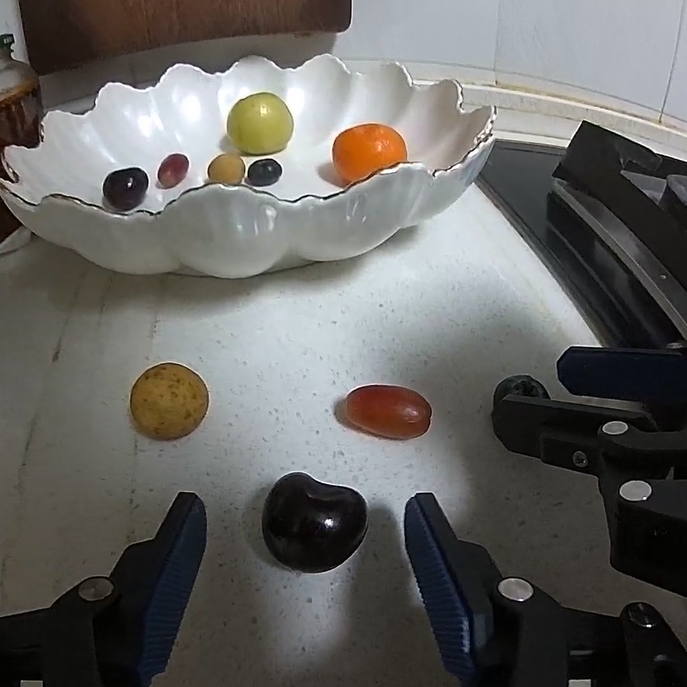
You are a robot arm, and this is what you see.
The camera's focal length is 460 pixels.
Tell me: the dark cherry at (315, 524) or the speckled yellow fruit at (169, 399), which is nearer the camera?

Pretty sure it's the dark cherry.

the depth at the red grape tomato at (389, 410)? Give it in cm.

Around 15.0 centimeters.

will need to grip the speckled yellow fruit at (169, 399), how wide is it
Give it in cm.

About 2.8 centimeters, judging by the image.

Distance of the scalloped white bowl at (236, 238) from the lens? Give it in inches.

Estimated at 6.1 inches.

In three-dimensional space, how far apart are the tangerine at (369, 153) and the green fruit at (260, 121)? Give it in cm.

Just about 9.2 centimeters.

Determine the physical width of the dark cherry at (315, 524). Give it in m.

I'd say 0.028 meters.

